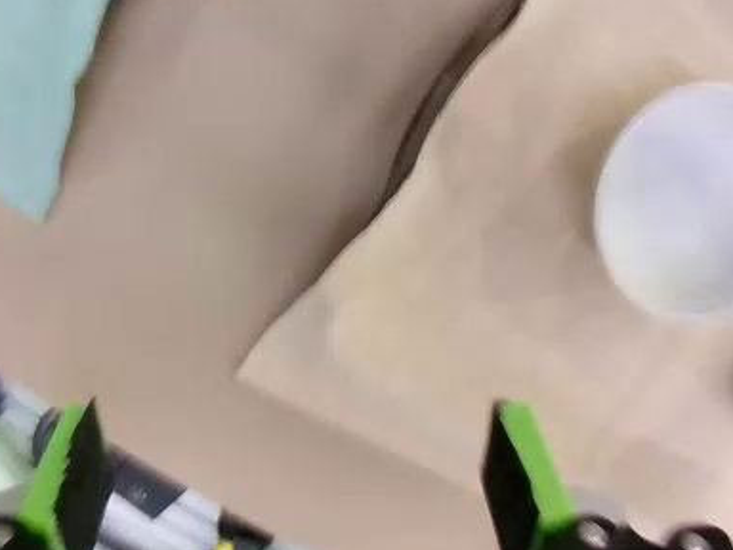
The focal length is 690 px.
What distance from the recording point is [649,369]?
0.381m

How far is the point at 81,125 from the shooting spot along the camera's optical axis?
344 millimetres

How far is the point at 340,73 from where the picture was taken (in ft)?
1.089

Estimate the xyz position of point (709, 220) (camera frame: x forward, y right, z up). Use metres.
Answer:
(0.332, 0.179, 0.025)

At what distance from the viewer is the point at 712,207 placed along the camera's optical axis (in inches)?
12.99

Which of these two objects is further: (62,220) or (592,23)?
(62,220)

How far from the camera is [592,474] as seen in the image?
15.92 inches

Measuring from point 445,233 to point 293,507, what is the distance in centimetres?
21.1

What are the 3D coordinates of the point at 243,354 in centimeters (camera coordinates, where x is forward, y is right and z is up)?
(39.2, -7.0, -4.6)

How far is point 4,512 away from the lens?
0.306 ft

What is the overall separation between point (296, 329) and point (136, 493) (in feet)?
1.091

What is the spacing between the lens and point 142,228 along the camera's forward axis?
365 millimetres

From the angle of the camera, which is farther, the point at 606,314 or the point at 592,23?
the point at 606,314

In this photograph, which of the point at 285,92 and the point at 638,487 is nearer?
the point at 285,92

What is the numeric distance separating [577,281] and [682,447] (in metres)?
0.143

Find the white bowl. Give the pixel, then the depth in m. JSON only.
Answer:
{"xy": [699, 199], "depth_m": 0.329}

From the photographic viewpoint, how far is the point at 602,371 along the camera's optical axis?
0.380 metres
